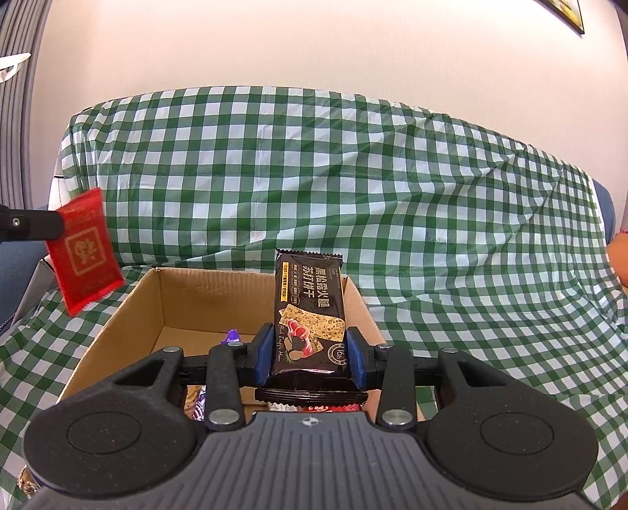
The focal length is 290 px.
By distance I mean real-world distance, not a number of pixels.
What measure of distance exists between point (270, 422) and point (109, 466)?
1.40 inches

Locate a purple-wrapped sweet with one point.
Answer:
[233,335]

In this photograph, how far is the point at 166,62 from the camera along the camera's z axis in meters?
0.621

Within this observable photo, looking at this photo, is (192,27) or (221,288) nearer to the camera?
(221,288)

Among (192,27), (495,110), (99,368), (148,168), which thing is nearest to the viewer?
(99,368)

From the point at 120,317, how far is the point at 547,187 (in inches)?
42.34

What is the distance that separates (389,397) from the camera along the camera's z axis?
6.5cm

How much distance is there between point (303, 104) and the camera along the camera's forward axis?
1.921 ft

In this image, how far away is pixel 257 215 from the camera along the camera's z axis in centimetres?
58.6

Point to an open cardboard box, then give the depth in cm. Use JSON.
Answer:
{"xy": [130, 314], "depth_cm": 29.3}

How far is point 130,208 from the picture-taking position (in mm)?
534

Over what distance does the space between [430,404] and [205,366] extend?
1.135 ft

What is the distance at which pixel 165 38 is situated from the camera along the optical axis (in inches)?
23.15

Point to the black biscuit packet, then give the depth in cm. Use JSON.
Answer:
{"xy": [311, 314], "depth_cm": 15.1}

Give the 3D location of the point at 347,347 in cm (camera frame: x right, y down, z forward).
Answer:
(1.7, 4.0, 13.7)

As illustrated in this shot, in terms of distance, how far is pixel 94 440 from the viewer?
0.039 metres

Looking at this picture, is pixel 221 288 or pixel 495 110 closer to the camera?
pixel 221 288

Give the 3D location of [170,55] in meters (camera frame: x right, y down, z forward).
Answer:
(-0.401, -0.594, 0.614)

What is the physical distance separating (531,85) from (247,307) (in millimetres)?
1177

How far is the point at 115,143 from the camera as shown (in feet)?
1.675
